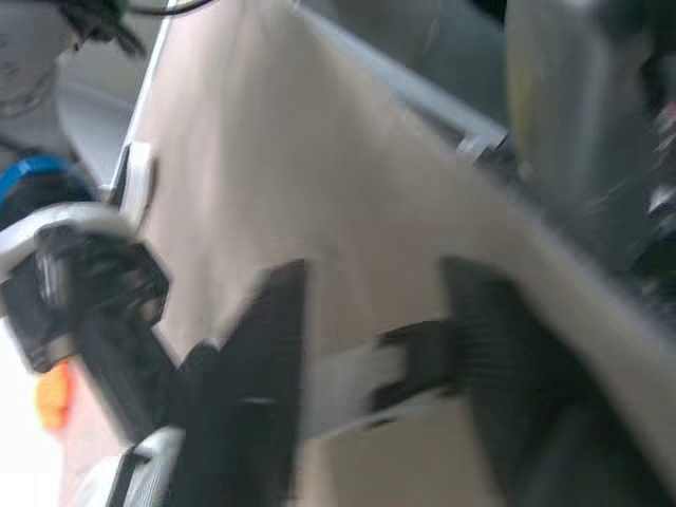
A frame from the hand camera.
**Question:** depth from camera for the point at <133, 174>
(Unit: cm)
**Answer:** 44.7

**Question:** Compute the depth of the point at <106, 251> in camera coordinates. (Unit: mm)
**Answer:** 183

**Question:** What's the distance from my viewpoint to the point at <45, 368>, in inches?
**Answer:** 6.7

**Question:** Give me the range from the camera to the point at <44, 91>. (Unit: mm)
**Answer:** 224

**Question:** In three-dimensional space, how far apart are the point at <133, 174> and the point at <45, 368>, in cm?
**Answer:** 32.3

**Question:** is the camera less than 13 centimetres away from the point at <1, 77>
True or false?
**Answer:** false

